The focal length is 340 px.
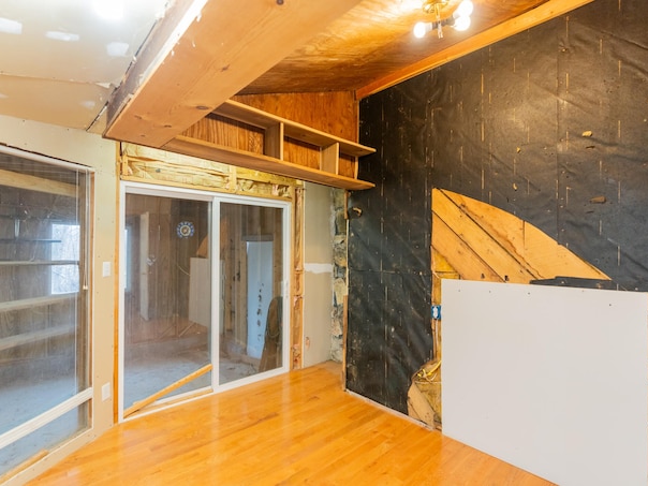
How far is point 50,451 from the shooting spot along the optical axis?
90.5 inches

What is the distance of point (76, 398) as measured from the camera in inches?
98.0

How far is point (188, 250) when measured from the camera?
11.3 feet

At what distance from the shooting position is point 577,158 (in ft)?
6.80

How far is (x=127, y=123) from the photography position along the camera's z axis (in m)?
1.76

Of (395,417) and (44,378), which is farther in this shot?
(395,417)

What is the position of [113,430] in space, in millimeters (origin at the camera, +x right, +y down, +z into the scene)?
(-1701, 1516, 2736)

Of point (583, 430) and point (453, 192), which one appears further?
point (453, 192)

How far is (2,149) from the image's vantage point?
2.04m

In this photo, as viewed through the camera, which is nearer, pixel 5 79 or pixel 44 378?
pixel 5 79

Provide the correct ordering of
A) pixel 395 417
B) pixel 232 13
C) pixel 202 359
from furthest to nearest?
pixel 202 359, pixel 395 417, pixel 232 13

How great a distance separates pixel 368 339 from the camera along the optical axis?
10.7 feet

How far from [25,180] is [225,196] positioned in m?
1.62

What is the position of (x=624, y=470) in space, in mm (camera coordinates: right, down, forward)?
(1710, 1292, 1906)

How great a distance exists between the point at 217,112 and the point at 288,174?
0.74 metres

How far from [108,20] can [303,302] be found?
3468mm

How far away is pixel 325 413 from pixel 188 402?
4.37 ft

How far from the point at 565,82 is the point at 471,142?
2.10ft

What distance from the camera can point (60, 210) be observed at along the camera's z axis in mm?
2466

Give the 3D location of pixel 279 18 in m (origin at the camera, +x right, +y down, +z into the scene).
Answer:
(-0.12, -0.62, 0.93)

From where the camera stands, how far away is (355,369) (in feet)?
11.1

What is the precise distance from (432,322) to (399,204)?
104cm

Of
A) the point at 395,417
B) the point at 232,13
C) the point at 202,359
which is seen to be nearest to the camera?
the point at 232,13
